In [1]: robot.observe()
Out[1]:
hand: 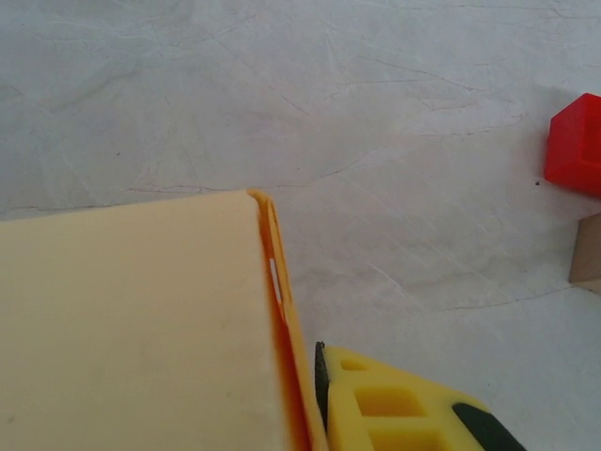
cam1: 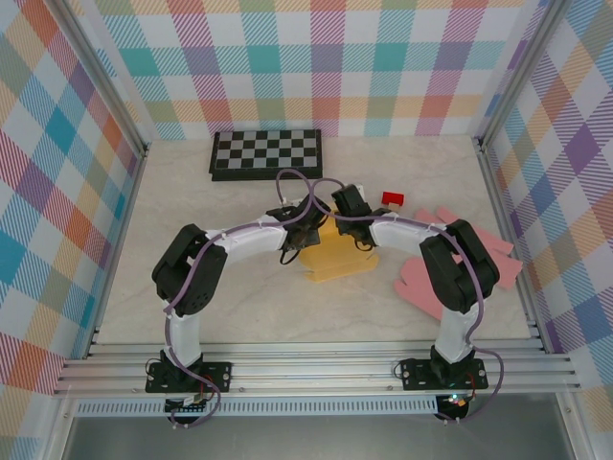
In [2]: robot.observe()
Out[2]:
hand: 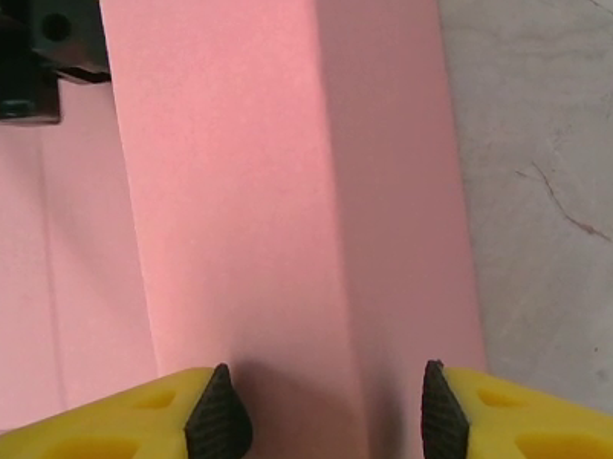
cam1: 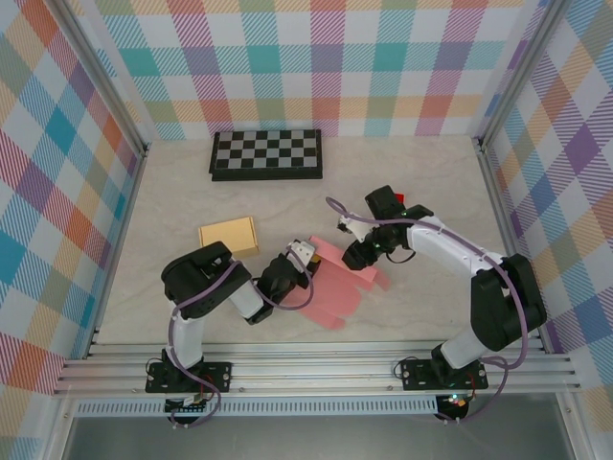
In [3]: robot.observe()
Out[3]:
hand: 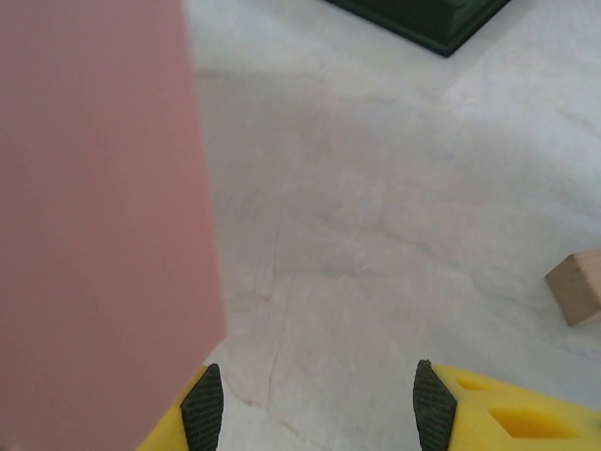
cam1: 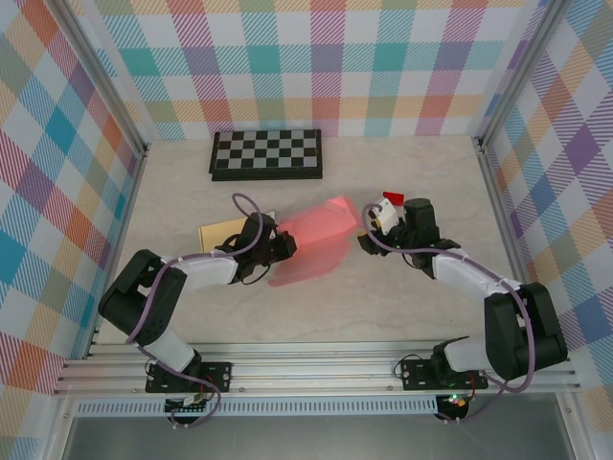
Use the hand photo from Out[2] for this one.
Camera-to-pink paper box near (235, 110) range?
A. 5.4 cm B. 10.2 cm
B. 10.2 cm
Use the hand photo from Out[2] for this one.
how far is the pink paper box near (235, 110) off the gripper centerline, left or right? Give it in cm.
1.6 cm left
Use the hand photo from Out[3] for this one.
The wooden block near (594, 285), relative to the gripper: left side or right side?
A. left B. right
B. right
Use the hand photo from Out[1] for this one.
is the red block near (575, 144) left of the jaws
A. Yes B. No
B. No
